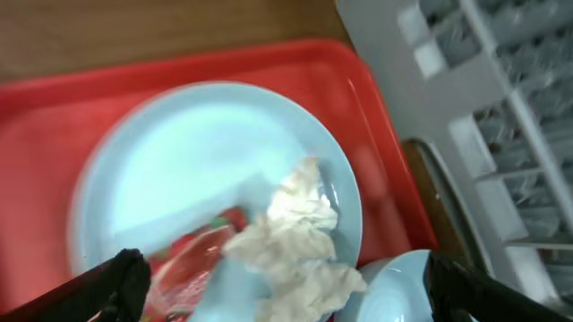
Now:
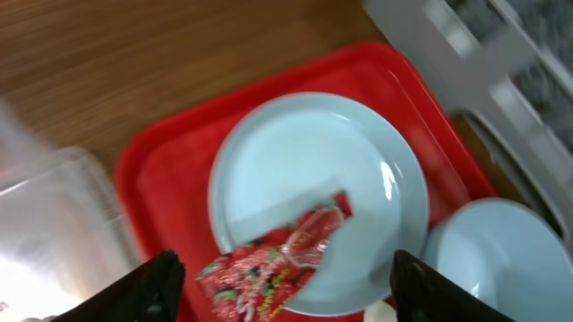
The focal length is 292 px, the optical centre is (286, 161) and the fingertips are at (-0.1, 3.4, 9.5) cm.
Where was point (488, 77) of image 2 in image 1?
[451, 109]
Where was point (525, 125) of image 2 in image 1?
[476, 166]
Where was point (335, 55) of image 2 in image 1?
[289, 45]
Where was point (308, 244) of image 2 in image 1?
[183, 278]
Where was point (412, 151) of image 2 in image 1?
[353, 174]
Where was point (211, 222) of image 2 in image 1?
[72, 236]
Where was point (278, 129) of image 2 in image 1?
[195, 121]
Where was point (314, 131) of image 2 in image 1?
[241, 131]
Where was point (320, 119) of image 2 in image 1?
[252, 118]
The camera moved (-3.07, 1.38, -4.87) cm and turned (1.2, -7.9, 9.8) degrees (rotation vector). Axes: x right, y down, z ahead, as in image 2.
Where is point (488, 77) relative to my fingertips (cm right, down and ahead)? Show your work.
In image 1: (451, 109)
Lens distortion: small
With the camera's turn undone = (451, 109) rotated by (-1.2, 7.9, -9.8) degrees = (496, 77)
Shift in x = 496 - 488 = 8 px, too small to triangulate
Depth by eye ~ 24.7 cm
Right of the camera ~ 17.3 cm
Down from the camera ~ -7.3 cm
From the fingertips = (right, down, depth) - fingertips = (17.3, -7.3, 24.7) - (-0.1, 3.4, 9.5) = (17.4, -10.7, 15.2) cm
Between the fingers? no
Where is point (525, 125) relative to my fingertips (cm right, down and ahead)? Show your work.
In image 1: (476, 166)
Lens distortion: small, but the parallax is too slight for a reliable depth
Depth by eye ~ 24.1 cm
Right of the camera ~ 20.1 cm
Down from the camera ~ -3.0 cm
From the fingertips = (right, down, depth) - fingertips = (20.1, -3.0, 24.1) - (-0.1, 3.4, 9.5) = (20.2, -6.4, 14.6) cm
Between the fingers? no
